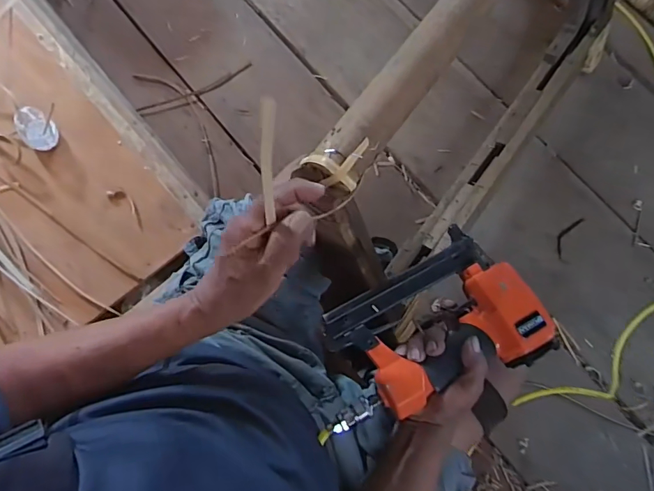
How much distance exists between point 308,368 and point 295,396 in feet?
0.134

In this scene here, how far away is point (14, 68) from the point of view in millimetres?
747

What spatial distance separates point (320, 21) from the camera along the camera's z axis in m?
1.161

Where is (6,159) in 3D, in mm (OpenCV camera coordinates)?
(-501, -135, 714)

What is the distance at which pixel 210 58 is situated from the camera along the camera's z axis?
1142 mm

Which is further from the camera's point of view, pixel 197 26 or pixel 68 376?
pixel 197 26

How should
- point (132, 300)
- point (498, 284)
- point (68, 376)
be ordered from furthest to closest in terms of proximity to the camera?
point (132, 300), point (498, 284), point (68, 376)

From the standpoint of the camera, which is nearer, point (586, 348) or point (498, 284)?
point (498, 284)

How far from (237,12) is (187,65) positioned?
194 mm

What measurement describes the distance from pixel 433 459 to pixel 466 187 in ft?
2.019

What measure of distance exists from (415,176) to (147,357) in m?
0.873

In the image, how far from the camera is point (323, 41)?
115.1 centimetres

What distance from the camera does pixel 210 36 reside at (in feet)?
3.787

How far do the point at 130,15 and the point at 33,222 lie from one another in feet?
2.453

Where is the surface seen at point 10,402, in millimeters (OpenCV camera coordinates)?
(-229, 113, 330)

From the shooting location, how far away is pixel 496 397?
1.730 feet

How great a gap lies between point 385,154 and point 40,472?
99.8 cm

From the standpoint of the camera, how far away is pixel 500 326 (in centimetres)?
47.9

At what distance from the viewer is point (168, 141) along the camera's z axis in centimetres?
109.3

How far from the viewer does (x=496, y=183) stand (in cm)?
93.6

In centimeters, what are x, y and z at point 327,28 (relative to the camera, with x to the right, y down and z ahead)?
(0.1, -54.7, 115.4)

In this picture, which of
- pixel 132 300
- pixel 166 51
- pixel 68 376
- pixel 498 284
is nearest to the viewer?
pixel 68 376

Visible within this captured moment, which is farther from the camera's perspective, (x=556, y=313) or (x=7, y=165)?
(x=556, y=313)
